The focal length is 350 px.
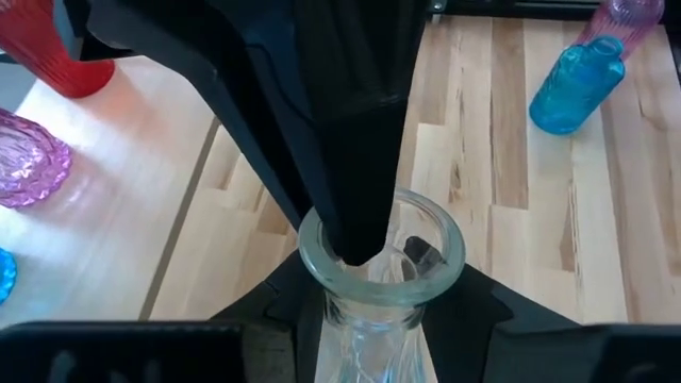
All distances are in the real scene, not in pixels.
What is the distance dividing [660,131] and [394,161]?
502mm

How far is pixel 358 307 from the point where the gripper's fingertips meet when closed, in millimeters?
29

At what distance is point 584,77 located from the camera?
360mm

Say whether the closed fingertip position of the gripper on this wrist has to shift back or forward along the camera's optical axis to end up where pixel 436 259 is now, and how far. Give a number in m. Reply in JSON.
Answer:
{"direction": "back", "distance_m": 0.021}

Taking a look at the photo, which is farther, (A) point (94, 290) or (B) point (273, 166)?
(A) point (94, 290)

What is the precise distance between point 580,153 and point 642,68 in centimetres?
16.7

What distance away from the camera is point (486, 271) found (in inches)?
14.25

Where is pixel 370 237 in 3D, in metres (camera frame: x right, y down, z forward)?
(0.007, 0.010, 0.082)

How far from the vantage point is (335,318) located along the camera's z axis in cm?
9.2

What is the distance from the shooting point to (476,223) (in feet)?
1.261

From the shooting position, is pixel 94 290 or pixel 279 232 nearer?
pixel 94 290

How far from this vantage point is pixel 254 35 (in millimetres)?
60

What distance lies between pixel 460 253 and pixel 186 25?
0.082 m

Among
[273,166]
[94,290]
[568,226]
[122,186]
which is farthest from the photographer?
[568,226]

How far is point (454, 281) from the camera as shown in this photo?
0.077 metres

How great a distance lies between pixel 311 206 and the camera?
0.288 ft

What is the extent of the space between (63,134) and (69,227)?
9.5cm

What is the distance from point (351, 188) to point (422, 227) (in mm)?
33

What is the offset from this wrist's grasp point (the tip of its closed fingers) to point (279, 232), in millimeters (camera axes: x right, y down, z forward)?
(-84, 25, 293)

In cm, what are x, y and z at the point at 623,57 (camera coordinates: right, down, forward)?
(32.0, -15.6, 38.9)

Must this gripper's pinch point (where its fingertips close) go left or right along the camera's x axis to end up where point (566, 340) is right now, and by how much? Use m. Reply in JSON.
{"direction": "right", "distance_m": 0.019}

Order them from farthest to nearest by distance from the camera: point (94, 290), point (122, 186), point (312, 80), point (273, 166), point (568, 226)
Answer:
point (568, 226) → point (122, 186) → point (94, 290) → point (273, 166) → point (312, 80)

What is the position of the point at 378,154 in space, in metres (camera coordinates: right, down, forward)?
(0.008, -0.008, 0.073)

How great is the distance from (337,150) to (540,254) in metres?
0.371

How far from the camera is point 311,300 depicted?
0.075 meters

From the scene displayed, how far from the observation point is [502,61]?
47.6 cm

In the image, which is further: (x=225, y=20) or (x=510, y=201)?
(x=510, y=201)
